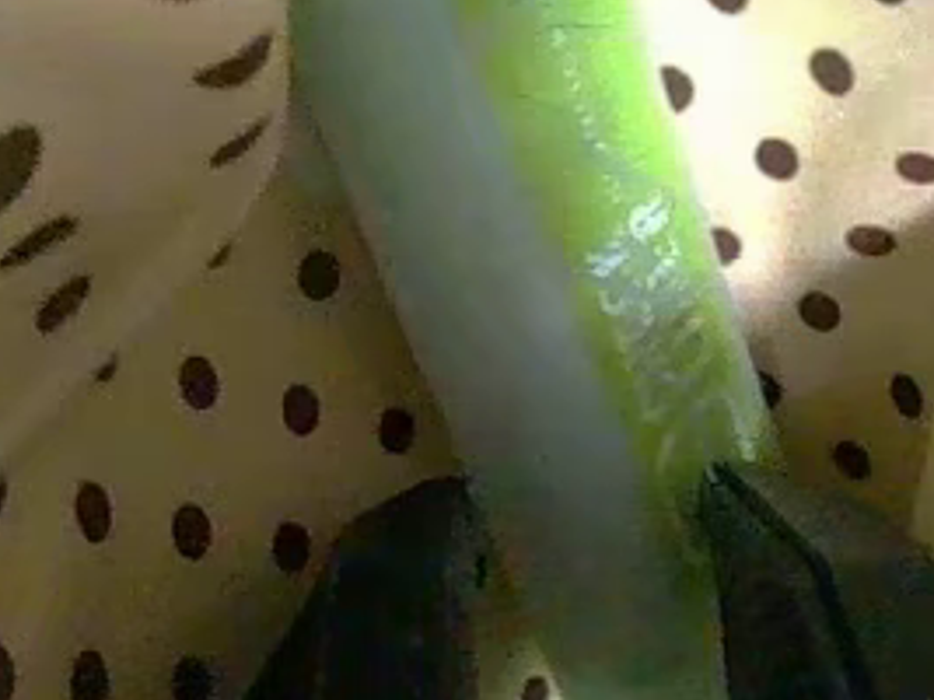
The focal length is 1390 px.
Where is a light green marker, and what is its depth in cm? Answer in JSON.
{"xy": [540, 183], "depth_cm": 9.4}
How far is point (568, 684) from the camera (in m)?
0.109
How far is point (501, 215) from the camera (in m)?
0.095
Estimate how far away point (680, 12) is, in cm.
11.1
